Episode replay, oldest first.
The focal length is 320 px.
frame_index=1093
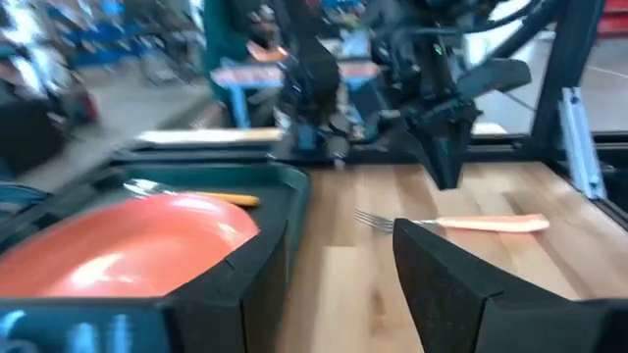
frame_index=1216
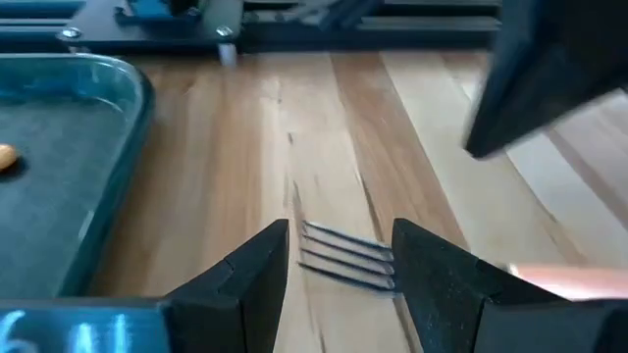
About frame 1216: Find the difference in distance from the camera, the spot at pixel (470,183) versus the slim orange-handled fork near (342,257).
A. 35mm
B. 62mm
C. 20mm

A. 35mm

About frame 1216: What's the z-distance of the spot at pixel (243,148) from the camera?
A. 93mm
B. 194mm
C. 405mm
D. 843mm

B. 194mm

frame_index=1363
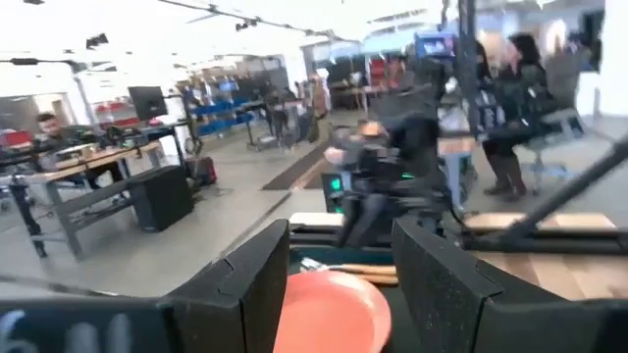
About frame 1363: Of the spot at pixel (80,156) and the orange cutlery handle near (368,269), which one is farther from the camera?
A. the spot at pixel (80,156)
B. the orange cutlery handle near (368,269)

A. the spot at pixel (80,156)

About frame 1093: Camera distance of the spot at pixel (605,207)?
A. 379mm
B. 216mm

A. 379mm

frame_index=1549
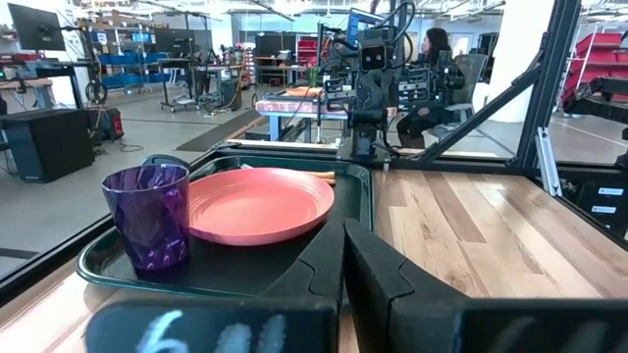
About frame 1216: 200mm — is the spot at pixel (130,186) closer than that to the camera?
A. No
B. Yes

B. Yes

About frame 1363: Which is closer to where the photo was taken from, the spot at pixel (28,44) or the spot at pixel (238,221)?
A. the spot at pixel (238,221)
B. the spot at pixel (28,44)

A. the spot at pixel (238,221)

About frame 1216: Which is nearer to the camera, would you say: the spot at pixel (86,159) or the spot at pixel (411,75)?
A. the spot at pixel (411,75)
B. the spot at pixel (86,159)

B. the spot at pixel (86,159)

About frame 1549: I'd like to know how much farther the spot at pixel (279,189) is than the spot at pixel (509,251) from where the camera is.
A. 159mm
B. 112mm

A. 159mm

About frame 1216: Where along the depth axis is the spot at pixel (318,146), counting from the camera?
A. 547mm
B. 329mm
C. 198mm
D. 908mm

C. 198mm

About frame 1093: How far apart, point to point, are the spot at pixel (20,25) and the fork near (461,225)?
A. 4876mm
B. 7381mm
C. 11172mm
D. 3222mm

A. 4876mm

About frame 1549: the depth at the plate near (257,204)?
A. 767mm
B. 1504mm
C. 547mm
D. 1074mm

C. 547mm

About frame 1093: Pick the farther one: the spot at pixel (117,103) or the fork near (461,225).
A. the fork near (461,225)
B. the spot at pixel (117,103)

B. the spot at pixel (117,103)

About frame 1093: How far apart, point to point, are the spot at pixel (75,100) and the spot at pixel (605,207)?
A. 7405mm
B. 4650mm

B. 4650mm

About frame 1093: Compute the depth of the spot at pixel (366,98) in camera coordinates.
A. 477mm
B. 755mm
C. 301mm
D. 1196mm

C. 301mm

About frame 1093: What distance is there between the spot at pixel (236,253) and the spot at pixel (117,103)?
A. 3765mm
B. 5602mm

B. 5602mm

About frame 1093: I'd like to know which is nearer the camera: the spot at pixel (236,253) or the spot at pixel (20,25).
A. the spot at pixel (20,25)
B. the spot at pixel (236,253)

B. the spot at pixel (236,253)

